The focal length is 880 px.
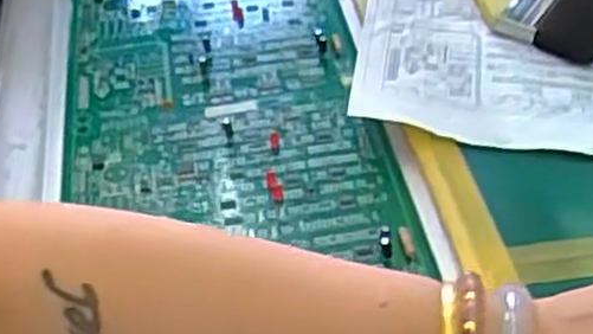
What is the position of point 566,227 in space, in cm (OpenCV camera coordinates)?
(13.8, 3.1, 44.7)

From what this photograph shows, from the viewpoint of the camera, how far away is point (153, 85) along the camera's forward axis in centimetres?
57.1

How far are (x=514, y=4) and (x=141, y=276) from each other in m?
0.358

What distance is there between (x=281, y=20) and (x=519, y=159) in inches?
8.48

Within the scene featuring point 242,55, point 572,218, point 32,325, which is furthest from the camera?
point 242,55

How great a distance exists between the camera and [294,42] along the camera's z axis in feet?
1.944

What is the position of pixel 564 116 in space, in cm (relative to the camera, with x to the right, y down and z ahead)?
(15.5, -2.9, 50.4)

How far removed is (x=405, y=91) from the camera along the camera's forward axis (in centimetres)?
52.6

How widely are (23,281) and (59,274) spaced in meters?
0.013

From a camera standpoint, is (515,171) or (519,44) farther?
(519,44)

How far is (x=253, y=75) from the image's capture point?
1.882 ft

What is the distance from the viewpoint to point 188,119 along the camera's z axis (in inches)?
21.45

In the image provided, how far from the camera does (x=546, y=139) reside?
19.28 inches

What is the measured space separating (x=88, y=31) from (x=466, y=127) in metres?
0.289

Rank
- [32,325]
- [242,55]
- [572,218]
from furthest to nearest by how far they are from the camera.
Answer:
[242,55]
[572,218]
[32,325]

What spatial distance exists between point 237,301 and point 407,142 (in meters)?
0.200

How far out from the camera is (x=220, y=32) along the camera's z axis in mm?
614

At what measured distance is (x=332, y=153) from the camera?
513 millimetres

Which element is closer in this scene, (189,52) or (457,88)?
(457,88)

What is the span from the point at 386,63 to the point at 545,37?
0.345 ft

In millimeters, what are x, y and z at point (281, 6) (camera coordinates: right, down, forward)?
(-11, -115, 628)

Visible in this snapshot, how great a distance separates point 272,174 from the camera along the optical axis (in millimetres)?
503
